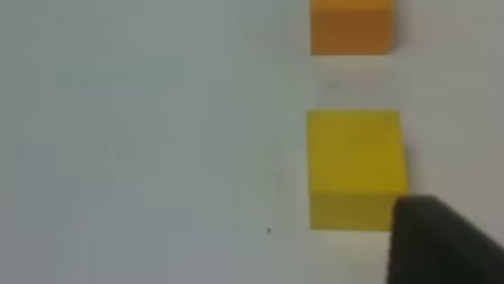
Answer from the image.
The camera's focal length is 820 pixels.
<question>Judging by the image, how wide do you think the yellow cube is in inches?</question>
<answer>1.6</answer>
<question>Camera distance of the yellow cube in inches?</question>
<answer>13.9</answer>
